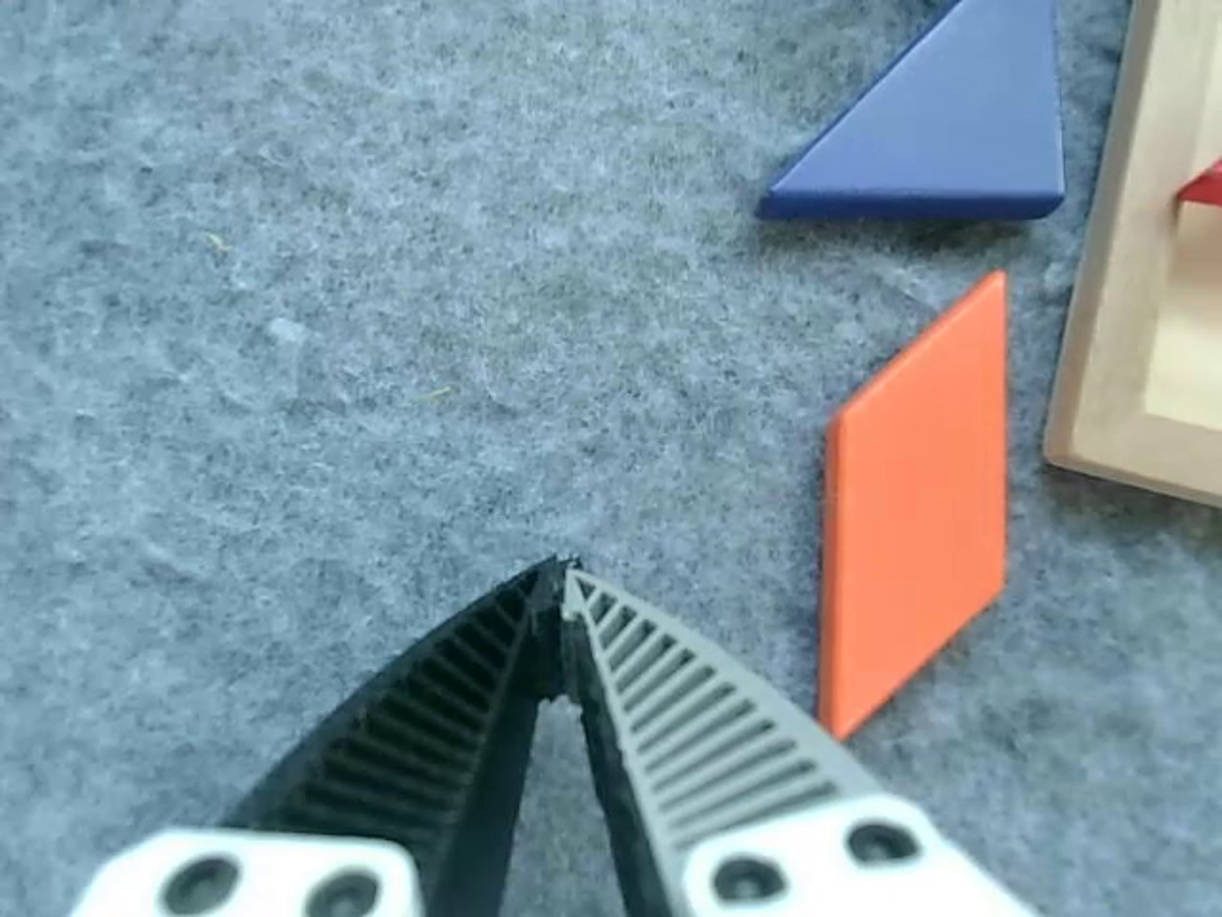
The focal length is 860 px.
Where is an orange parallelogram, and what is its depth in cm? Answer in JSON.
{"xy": [917, 509], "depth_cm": 12.7}
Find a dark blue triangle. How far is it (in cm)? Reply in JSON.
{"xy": [957, 127], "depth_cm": 13.1}
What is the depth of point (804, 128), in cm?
14.1
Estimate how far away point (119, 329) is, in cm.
13.7
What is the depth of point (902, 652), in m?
0.126
